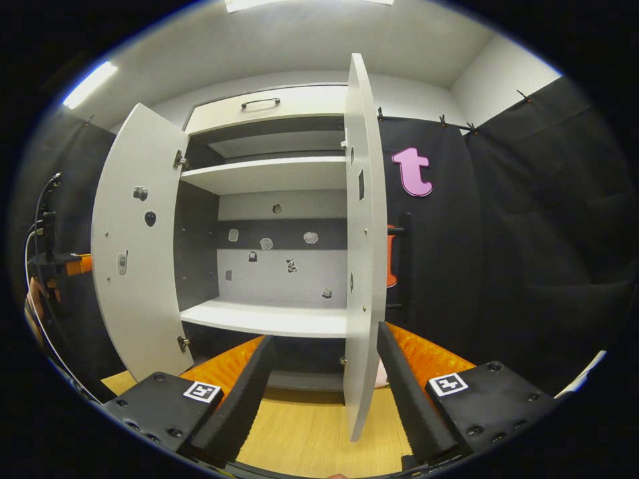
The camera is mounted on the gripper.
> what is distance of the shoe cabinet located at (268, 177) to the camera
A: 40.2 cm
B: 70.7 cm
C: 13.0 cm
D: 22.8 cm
A
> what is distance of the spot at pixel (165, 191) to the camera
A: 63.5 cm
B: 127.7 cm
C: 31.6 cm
C
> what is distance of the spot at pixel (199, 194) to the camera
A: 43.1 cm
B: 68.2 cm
A
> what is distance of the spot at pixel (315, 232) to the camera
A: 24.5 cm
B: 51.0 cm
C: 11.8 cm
B
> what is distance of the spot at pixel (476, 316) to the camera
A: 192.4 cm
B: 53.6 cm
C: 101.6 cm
B
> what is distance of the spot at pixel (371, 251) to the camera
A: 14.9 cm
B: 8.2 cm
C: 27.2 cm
A
